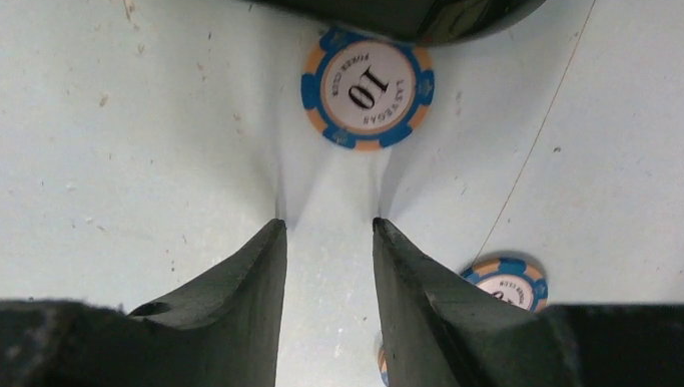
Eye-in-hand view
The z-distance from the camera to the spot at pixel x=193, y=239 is 152 millimeters.
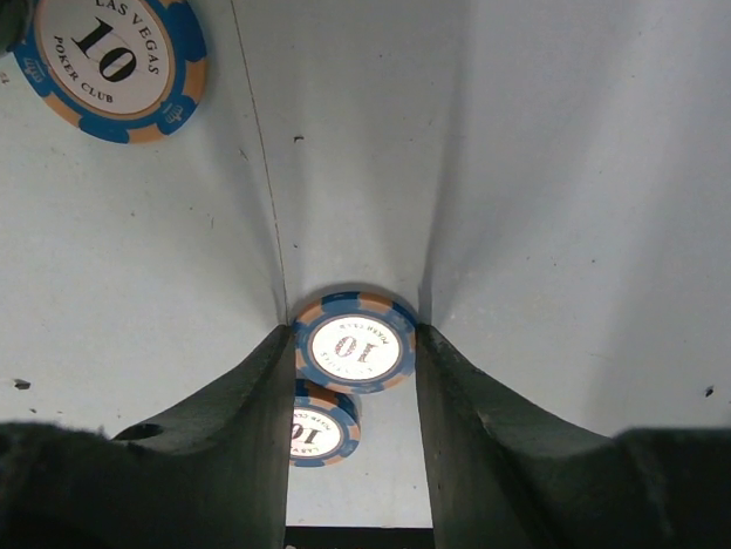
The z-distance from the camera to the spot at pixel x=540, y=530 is 53 millimeters.
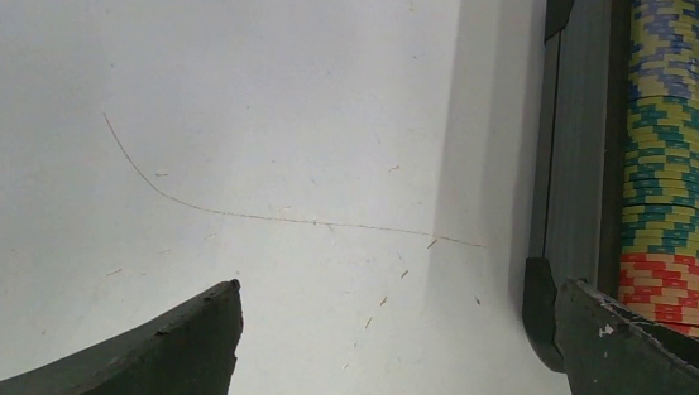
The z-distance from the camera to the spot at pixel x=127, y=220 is 204 millimeters.
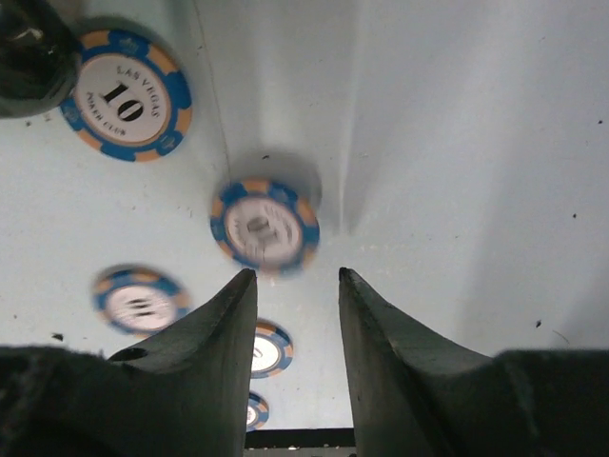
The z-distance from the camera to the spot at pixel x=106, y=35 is 111 millimeters.
